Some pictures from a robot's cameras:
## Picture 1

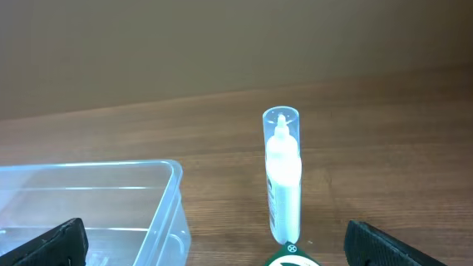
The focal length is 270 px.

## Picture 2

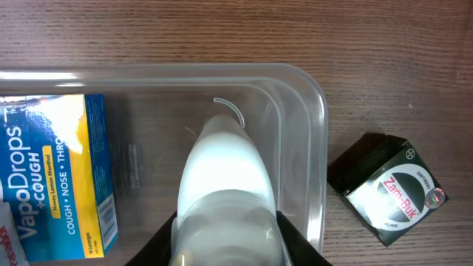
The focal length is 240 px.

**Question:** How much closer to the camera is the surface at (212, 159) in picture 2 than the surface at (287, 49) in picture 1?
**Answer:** 471mm

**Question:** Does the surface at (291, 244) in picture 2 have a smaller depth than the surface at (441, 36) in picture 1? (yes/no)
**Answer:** Yes

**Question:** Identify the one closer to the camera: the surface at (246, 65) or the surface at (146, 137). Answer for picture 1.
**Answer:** The surface at (146, 137)

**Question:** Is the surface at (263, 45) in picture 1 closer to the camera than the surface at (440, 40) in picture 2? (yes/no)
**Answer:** No

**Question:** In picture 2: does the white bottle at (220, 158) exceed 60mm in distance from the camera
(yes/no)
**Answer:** Yes

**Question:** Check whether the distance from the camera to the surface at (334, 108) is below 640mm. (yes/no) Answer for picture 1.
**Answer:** Yes

